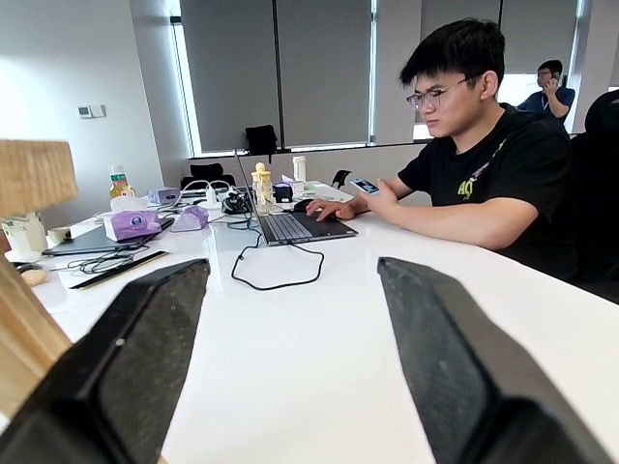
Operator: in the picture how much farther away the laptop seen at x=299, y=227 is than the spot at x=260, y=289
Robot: 13.3 in.
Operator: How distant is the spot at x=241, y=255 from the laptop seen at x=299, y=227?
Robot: 9.1 in.
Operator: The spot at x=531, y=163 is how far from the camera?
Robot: 24.4 in.
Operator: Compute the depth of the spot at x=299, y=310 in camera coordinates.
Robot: 16.4 in.
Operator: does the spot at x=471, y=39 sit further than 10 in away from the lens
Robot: Yes.
